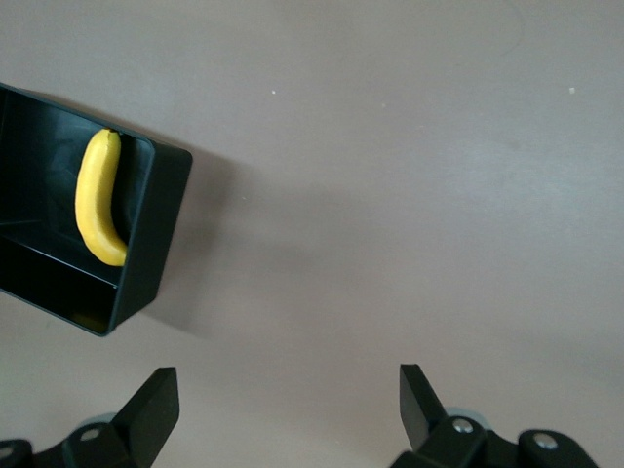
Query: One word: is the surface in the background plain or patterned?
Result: Plain
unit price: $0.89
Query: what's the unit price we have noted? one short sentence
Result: The unit price is $0.89.
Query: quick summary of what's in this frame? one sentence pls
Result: A yellow banana sits in a black open box at the left, with two black gripper fingers showing at the bottom edge.
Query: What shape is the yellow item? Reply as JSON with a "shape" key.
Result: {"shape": "curved and elongated"}
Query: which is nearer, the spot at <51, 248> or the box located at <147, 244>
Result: the box located at <147, 244>
